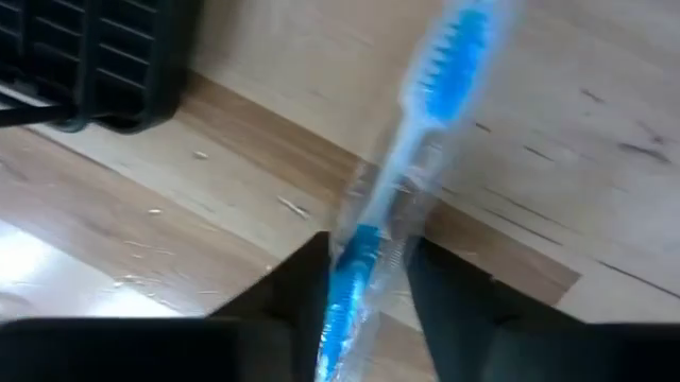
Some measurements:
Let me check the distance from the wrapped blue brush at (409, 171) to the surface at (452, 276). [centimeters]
Somewhere around 3.0 cm.
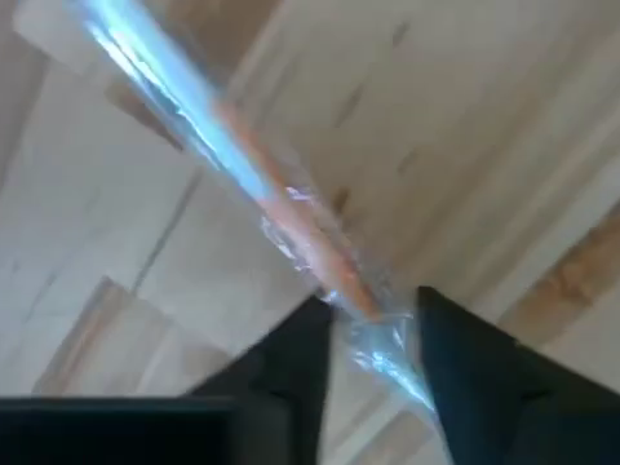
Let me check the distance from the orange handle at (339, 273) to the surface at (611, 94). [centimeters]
Somewhere around 5.3 cm.
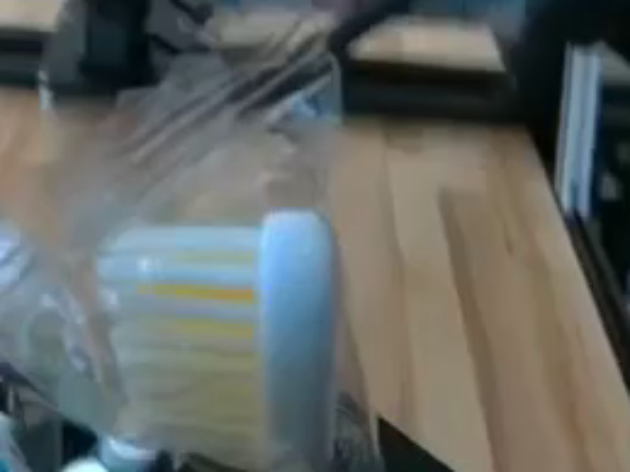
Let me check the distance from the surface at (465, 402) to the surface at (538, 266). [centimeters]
Somewhere around 14.9 cm.
